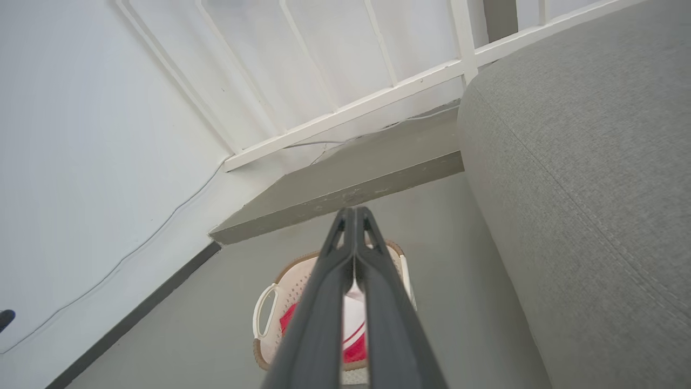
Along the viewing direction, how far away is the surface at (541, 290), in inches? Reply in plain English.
Close to 9.8 inches.

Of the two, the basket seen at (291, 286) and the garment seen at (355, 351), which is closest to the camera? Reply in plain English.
The garment is the nearer one.

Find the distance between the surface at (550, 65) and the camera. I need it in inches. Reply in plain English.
13.1 inches, roughly.

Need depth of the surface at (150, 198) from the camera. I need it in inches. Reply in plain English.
About 33.3 inches from the camera.

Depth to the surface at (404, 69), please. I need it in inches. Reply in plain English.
That's 38.2 inches.

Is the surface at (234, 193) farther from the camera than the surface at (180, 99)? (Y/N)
Y.

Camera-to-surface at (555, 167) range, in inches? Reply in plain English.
The surface at (555, 167) sits about 9.7 inches away.

